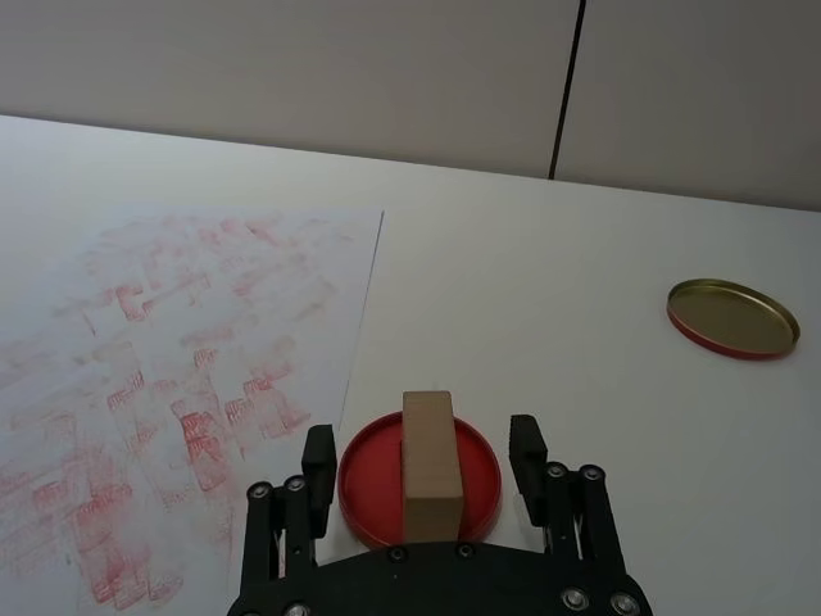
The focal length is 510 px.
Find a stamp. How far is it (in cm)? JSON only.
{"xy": [429, 462], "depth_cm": 15.1}
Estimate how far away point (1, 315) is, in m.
0.280
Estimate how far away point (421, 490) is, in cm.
14.5
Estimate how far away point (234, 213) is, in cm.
37.6
